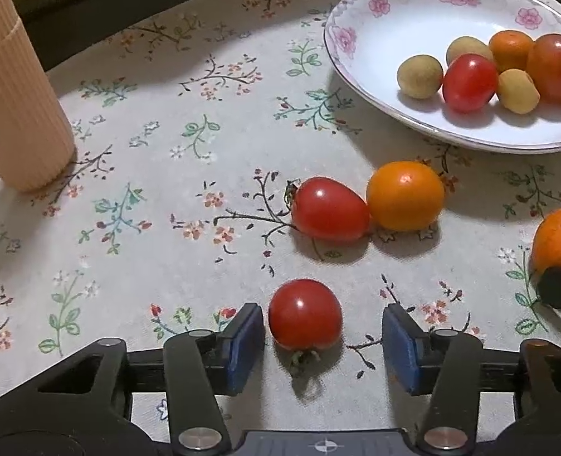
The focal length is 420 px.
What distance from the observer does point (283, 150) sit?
0.22 metres

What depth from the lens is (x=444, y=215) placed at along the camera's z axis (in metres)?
0.19

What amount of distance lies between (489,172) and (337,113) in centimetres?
9.4

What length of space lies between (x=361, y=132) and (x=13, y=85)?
0.20m

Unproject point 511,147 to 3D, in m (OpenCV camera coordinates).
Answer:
(0.104, -0.037, 0.165)

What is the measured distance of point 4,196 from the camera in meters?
0.23

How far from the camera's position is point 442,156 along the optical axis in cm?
20.8

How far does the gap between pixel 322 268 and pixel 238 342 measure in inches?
2.95

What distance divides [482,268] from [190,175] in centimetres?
15.8

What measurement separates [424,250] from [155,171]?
0.496 ft

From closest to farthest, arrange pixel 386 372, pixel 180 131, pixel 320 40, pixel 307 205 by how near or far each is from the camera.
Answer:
1. pixel 386 372
2. pixel 307 205
3. pixel 180 131
4. pixel 320 40

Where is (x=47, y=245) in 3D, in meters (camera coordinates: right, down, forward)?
(-0.133, 0.010, 0.209)

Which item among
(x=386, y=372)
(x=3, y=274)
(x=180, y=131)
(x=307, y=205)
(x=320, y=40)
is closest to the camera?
(x=386, y=372)

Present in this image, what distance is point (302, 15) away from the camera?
0.30 metres

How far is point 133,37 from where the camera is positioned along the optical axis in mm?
296

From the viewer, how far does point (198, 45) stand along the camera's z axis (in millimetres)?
295

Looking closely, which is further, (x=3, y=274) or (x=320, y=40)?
(x=320, y=40)

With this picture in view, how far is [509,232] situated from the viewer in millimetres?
183

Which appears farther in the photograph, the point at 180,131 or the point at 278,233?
the point at 180,131

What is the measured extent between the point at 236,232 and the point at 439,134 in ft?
0.35

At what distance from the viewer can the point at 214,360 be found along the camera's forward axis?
0.11m

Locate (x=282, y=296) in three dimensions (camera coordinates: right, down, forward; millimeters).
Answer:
(0, 25, 154)
